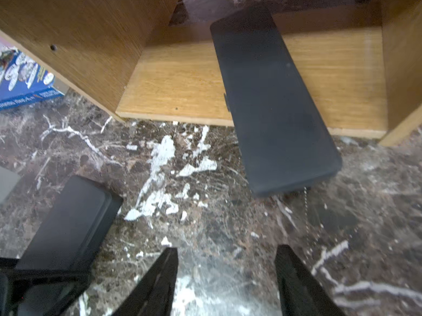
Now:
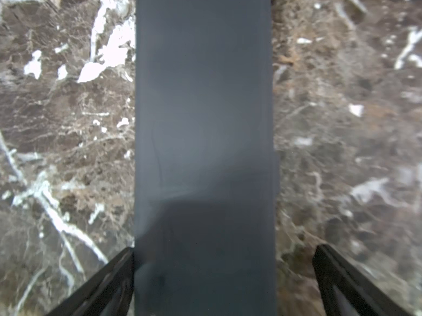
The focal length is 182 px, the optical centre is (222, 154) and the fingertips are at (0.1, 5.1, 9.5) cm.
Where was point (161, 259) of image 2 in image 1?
out of view
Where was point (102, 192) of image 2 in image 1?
[114, 300]
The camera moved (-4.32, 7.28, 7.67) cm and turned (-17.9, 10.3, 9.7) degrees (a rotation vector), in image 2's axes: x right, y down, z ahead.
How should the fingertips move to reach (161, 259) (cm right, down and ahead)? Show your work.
Match in image 1: out of view, so can't triangulate
Estimated depth ≈ 10.0 cm
Right of the camera ≈ -3.4 cm
Down from the camera ≈ 5.4 cm
From the fingertips = (right, down, depth) − fingertips = (-3.4, 5.4, 10.0) − (0.1, 5.1, 9.5) = (-3.5, 0.3, 0.5) cm
Between the fingers? maybe
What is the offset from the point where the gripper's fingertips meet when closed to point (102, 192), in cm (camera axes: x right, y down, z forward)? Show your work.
Match in image 1: (114, 300)
Lens distortion: small, but non-square pixels can throw off triangulation
Estimated depth ≈ 12.0 cm
Right of the camera ≈ -7.9 cm
Down from the camera ≈ 2.3 cm
From the fingertips = (right, down, depth) − fingertips = (-7.9, 2.3, 12.0) − (0.1, 5.1, 9.5) = (-8.0, -2.8, 2.5) cm
Between the fingers? no
